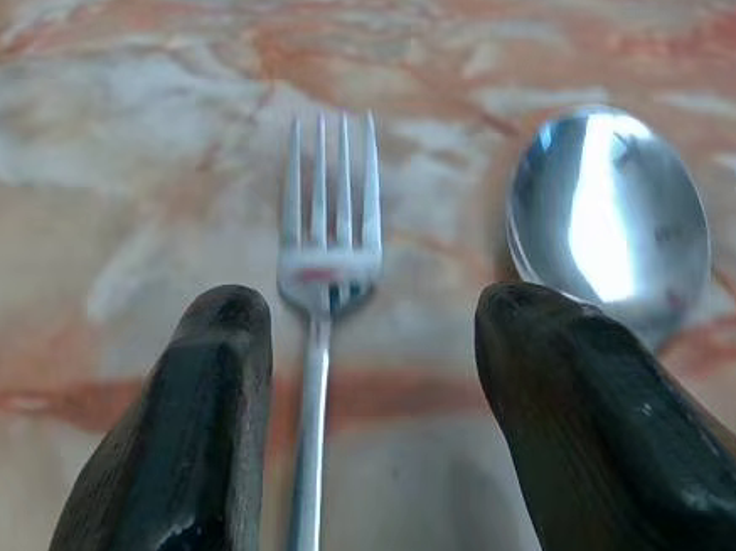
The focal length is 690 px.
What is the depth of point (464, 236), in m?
0.15
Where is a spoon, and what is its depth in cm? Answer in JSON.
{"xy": [605, 218], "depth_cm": 12.4}
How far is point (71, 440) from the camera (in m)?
0.12
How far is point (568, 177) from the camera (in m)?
0.13
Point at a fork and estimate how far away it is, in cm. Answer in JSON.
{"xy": [329, 268], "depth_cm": 14.4}
